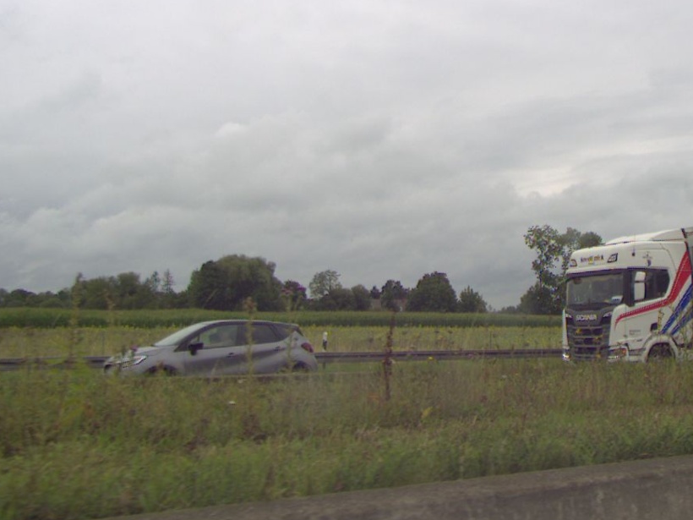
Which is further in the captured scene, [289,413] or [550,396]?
[550,396]

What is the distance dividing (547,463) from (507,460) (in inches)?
5.8

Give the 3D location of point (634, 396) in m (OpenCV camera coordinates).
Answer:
(1.81, 0.82, 5.06)

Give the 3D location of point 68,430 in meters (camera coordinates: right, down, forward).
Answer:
(-1.25, 0.75, 3.89)

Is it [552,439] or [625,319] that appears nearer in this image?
[552,439]

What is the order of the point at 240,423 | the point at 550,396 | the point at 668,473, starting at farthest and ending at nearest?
the point at 550,396 → the point at 240,423 → the point at 668,473

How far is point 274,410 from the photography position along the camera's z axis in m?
4.39

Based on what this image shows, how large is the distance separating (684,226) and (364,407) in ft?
64.9

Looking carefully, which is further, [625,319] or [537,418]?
[625,319]

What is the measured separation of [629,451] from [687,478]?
254 millimetres

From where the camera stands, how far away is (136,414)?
4251mm

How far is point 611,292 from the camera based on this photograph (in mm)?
21256

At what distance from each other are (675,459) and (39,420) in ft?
8.83

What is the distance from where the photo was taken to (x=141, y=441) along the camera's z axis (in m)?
3.70

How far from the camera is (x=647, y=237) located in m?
21.4

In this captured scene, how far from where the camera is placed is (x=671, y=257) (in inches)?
847

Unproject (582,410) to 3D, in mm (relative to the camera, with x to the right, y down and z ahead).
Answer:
(1331, 810, 4547)

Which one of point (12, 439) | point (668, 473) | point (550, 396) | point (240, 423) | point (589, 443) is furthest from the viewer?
point (550, 396)

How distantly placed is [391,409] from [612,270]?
18.3 m

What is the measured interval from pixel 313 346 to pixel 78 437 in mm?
12838

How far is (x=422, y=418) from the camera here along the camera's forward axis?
4.35 m

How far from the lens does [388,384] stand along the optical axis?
5.32 m

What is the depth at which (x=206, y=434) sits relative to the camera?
155 inches
